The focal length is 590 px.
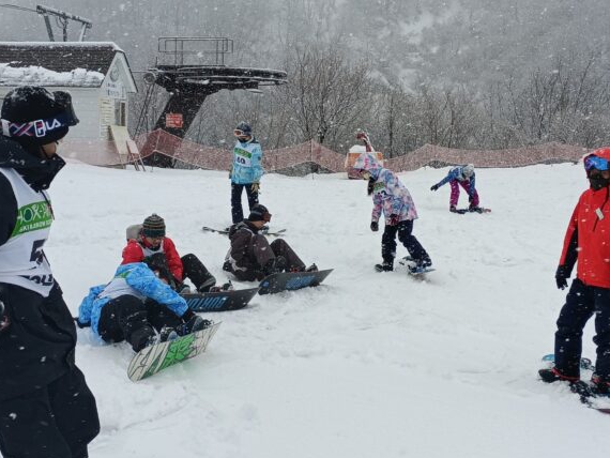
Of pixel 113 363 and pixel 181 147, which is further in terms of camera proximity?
pixel 181 147

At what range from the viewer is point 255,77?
24.6m

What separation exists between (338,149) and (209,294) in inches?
1217

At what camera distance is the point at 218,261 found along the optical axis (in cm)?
865

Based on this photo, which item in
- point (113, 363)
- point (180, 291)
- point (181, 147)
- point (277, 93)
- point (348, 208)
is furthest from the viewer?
point (277, 93)

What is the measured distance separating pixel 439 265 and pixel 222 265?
3367mm

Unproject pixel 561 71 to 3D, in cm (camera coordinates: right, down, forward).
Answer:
(1814, -1133, 4431)

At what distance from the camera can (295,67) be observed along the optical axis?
35.7 metres

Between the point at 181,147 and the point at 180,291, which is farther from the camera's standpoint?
the point at 181,147

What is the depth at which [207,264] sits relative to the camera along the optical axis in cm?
842

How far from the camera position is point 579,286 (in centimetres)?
492

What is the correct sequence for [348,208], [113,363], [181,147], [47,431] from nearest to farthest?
[47,431], [113,363], [348,208], [181,147]

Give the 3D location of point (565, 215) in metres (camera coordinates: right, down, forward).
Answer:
(5.91, -0.31, 14.20)

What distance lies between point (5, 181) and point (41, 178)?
0.55ft

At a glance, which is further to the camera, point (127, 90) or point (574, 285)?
point (127, 90)

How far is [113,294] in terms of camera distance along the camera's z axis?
4.92 meters

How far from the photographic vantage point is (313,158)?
2537 cm

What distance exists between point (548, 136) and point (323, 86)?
1567 centimetres

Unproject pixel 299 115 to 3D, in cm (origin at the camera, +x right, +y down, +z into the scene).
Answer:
(-41, -657, 3386)

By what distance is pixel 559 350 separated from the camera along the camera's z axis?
16.5ft

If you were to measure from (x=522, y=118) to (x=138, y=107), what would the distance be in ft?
94.5

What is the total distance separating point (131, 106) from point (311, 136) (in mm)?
20597

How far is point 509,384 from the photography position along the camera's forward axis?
503 centimetres
